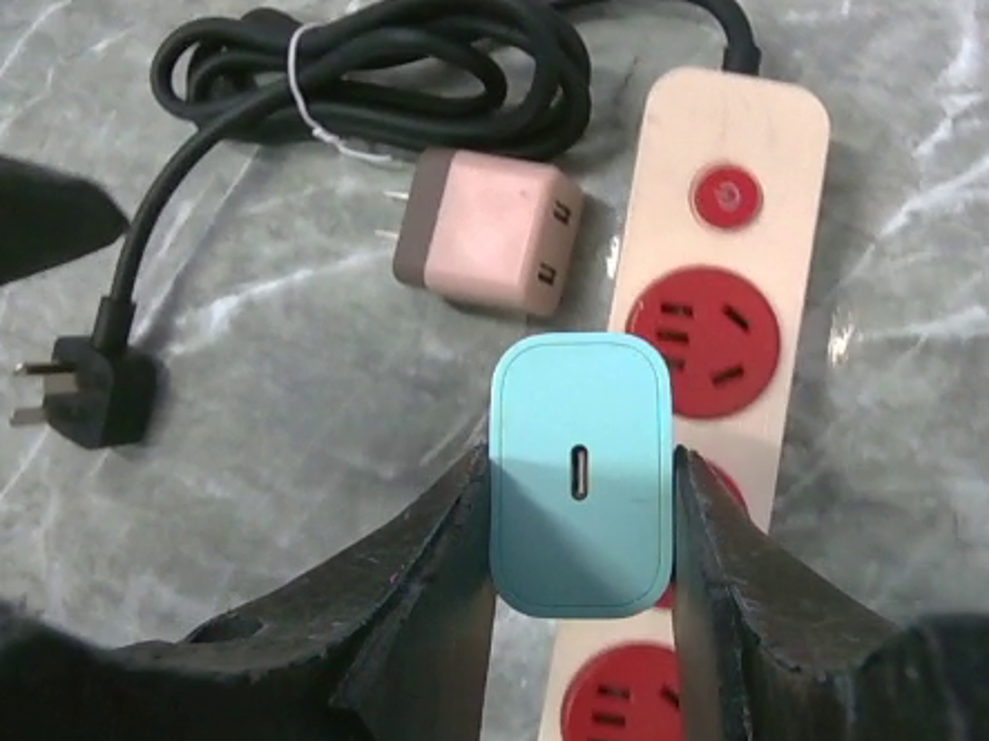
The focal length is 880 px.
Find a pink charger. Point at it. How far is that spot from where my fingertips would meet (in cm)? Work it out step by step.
Where the fingertips would meet: at (583, 473), depth ≈ 14.9 cm
Pink charger: at (492, 233), depth ≈ 24.2 cm
Forward = object depth − fingertip depth = 24.2 − 14.9 = 9.3 cm
Right of the fingertips ≈ -2.8 cm
Down from the fingertips ≈ -5.4 cm
Distance = √(forward² + right² + down²) = √(9.3² + (-2.8)² + (-5.4)²) = 11.1 cm
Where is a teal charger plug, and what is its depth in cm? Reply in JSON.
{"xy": [581, 469], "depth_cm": 13.2}
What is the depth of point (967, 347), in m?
0.221
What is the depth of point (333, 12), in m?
0.306
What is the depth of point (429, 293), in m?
0.278
